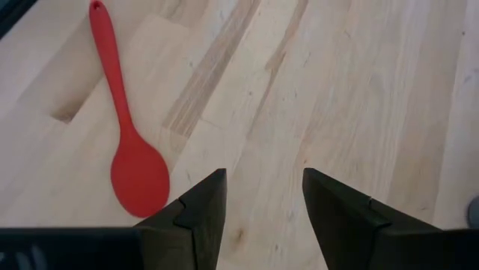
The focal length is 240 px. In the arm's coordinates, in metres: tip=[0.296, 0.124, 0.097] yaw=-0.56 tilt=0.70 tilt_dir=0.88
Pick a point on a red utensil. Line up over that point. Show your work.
Red utensil: pixel (140, 177)
Spot straight below the gripper: (240, 197)
Error right in the picture: about -0.080 m
Error up in the picture: about 0.014 m
Picture right, in the arm's axes = (cos(yaw), sin(yaw)) = (cos(-0.56), sin(-0.56)) = (0.847, -0.531)
Picture up, in the arm's axes = (-sin(yaw), cos(yaw)) = (0.531, 0.847)
Move = error right * picture right + error up * picture up = -0.080 * (0.847, -0.531) + 0.014 * (0.531, 0.847) = (-0.060, 0.054) m
Target = tip + move = (0.296, 0.124) + (-0.060, 0.054) = (0.236, 0.178) m
Length of the move = sqrt((-0.060)^2 + 0.054^2) = 0.081 m
Lined up already (within 0.02 m)? 0.081 >= 0.02, so no
